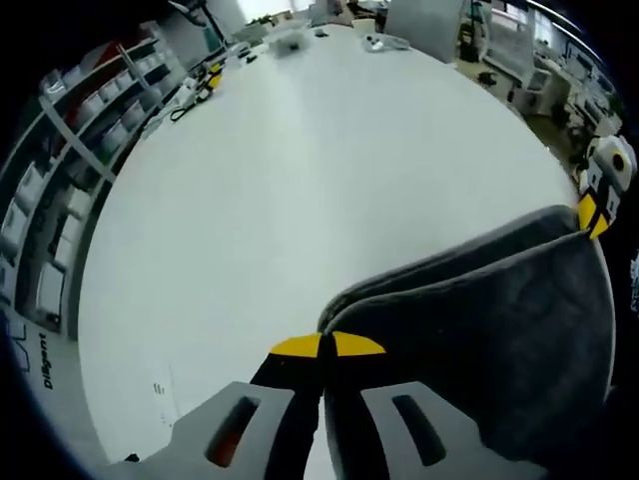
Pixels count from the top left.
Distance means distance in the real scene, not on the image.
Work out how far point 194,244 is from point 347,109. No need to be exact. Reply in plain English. That's roughly 275 millimetres.
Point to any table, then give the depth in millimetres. 301,189, 215 millimetres
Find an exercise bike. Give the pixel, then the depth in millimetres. This photo doesn't show any exercise bike.
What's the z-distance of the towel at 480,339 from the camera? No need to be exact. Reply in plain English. Somewhere near 117 millimetres.
